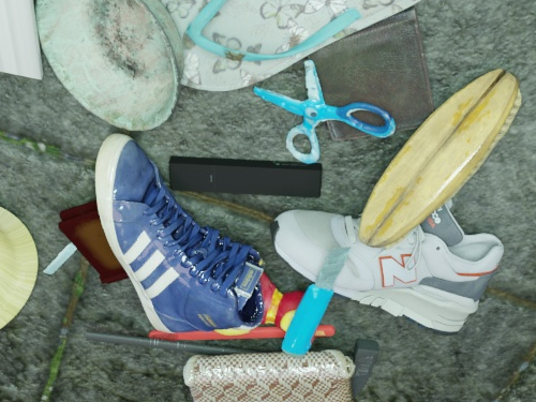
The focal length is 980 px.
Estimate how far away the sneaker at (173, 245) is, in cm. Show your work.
Edge pixels: (95, 169), (263, 319)
Physical span parallel to the image plane ~ 21.9 cm
Apparent span = sqrt((263 - 95)**2 + (319 - 169)**2) = 225 px
Distance = focal length * physical span / apparent span = 980 * 21.9 / 225 = 95.4 cm
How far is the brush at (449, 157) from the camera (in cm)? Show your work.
Edge pixels: (513, 76), (362, 242)
Physical span parallel to the image plane ~ 20.1 cm
Apparent span = sqrt((513 - 362)**2 + (242 - 76)**2) = 224 px
Distance = focal length * physical span / apparent span = 980 * 20.1 / 224 = 87.9 cm
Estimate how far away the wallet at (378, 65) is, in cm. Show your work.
Edge pixels: (382, 20), (410, 130)
Physical span parallel to the image plane ~ 10.1 cm
Apparent span = sqrt((410 - 382)**2 + (130 - 20)**2) = 114 px
Distance = focal length * physical span / apparent span = 980 * 10.1 / 114 = 86.8 cm
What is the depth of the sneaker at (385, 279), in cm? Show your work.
Edge pixels: (277, 217), (484, 292)
Physical span parallel to the image plane ~ 21.5 cm
Apparent span = sqrt((484 - 277)**2 + (292 - 217)**2) = 220 px
Distance = focal length * physical span / apparent span = 980 * 21.5 / 220 = 95.8 cm
